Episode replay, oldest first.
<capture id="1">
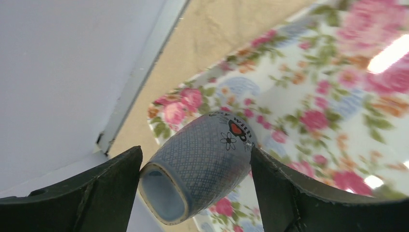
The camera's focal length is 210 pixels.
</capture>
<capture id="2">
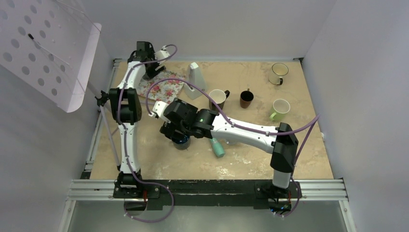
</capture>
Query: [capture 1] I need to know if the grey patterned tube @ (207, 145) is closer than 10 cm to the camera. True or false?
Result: False.
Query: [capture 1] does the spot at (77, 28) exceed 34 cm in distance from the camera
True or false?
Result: False.
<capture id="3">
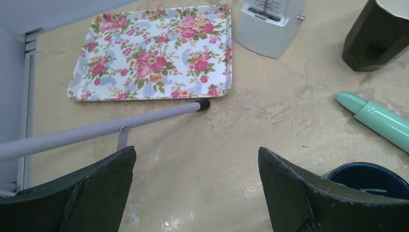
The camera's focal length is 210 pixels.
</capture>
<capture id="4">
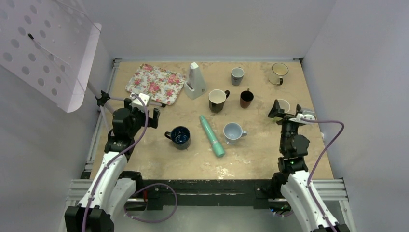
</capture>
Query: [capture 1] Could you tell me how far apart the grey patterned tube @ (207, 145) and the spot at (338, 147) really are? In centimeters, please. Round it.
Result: 10 cm.
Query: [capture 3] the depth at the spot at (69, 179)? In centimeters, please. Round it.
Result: 9 cm.
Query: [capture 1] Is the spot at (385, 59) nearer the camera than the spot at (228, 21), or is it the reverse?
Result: The spot at (385, 59).
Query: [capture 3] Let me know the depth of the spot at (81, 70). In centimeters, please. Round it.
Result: 40 cm.
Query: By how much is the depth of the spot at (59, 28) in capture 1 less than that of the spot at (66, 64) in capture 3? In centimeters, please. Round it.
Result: 25 cm.
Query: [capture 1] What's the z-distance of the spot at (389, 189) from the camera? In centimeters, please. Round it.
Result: 14 cm.
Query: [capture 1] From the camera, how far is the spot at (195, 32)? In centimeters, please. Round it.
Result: 19 cm.
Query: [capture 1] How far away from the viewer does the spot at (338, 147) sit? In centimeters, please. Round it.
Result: 15 cm.
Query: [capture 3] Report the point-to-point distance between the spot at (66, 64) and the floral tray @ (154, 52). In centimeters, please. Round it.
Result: 19 cm.
